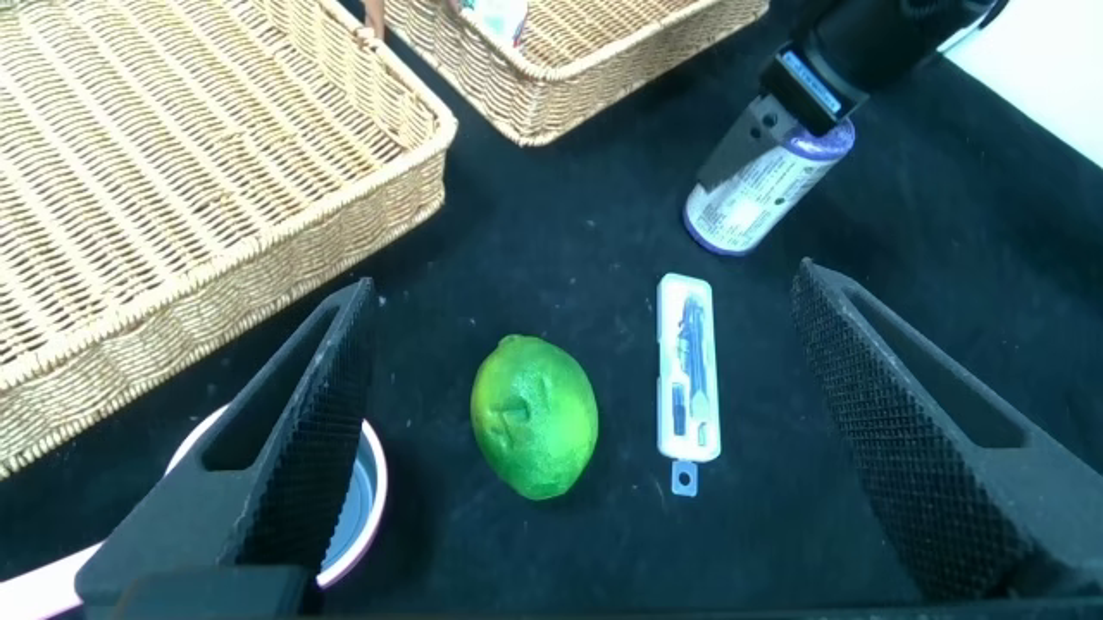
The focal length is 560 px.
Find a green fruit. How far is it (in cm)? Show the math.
Location: (535, 405)
Edge pixels: (479, 370), (587, 460)
Apparent size = sqrt((587 - 479)**2 + (460 - 370)**2) = 141 px
Actual size ~ 7.0 cm
Distance = focal length * actual size / apparent size = 560 * 7.0 / 141 = 27.8 cm
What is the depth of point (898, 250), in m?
0.470
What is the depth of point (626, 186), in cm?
43.4
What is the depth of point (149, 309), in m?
0.240
